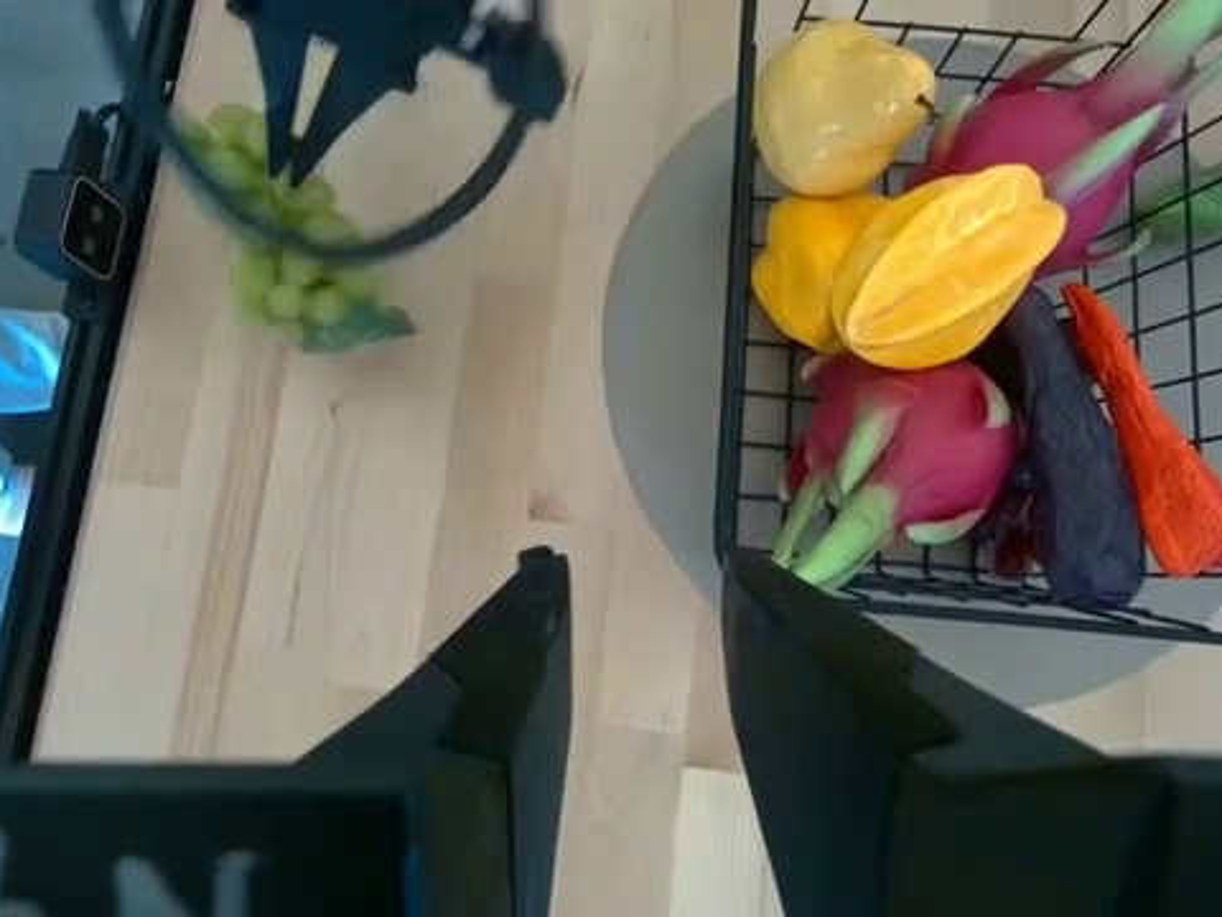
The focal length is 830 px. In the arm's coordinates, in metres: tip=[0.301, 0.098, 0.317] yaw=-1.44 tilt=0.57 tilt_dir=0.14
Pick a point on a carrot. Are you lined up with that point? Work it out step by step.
Carrot: pixel (1195, 523)
Where the gripper would land: (562, 622)
Gap right in the picture ~ 0.254 m
Gap up in the picture ~ 0.037 m
Picture right, in the arm's axes = (cos(yaw), sin(yaw)) = (cos(-1.44), sin(-1.44)) = (0.130, -0.991)
Picture up, in the arm's axes = (-sin(yaw), cos(yaw)) = (0.991, 0.130)
Move = gap right * picture right + gap up * picture up = 0.254 * (0.130, -0.991) + 0.037 * (0.991, 0.130) = (0.070, -0.247) m
Target = tip + move = (0.301, 0.098) + (0.070, -0.247) = (0.371, -0.149) m
Distance to move = sqrt(0.070**2 + (-0.247)**2) = 0.257 m
Lined up (within 0.02 m)? 0.257 >= 0.02, so no
